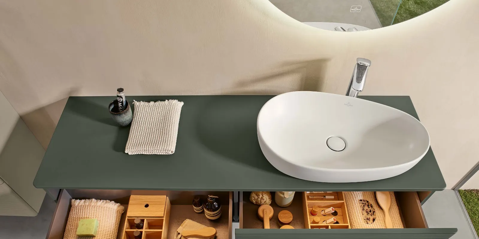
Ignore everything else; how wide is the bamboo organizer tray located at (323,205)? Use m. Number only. 0.16
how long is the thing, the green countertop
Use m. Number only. 1.50
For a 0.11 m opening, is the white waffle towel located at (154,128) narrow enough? No.
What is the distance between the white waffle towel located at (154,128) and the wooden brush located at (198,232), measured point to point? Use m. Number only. 0.47
